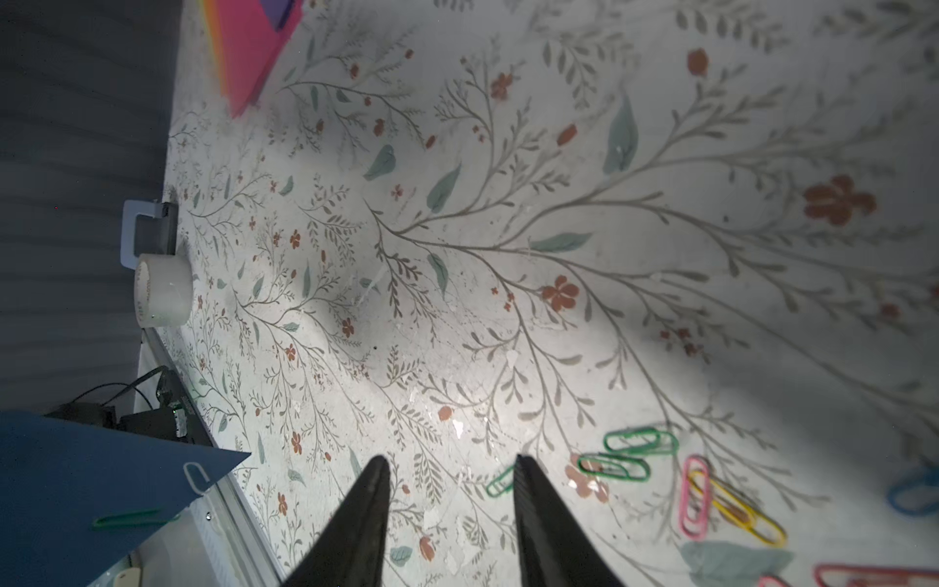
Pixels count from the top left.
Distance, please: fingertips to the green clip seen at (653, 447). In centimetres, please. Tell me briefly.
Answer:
It's 8.5 centimeters.
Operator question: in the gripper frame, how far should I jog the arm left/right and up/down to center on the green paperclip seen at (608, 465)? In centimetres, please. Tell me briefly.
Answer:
Shift 6.4 centimeters to the right and 3.7 centimeters down.
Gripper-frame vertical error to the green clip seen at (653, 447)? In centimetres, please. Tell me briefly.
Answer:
Move the gripper 2.2 centimeters down.
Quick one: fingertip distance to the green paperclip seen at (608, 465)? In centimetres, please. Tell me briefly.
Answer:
I'd put it at 8.1 centimeters.
